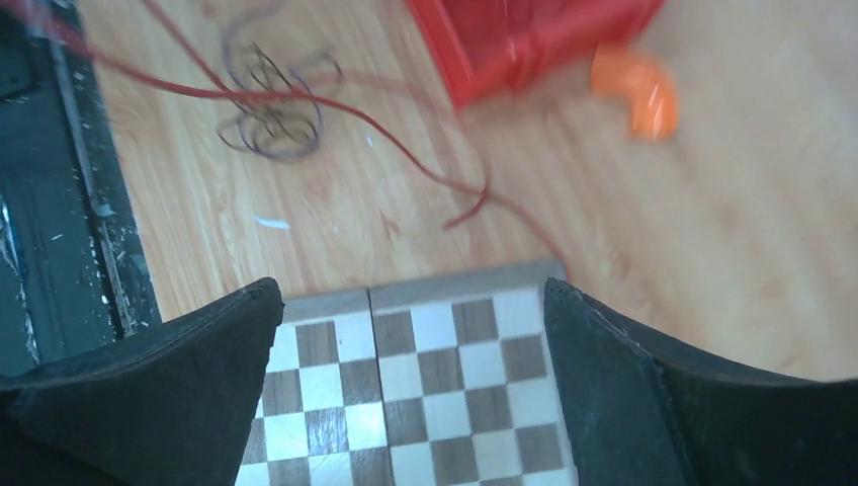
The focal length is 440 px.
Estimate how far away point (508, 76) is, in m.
0.32
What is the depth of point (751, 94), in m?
0.35
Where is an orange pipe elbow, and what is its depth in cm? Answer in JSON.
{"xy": [629, 76], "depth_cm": 34.3}
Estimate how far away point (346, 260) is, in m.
0.35
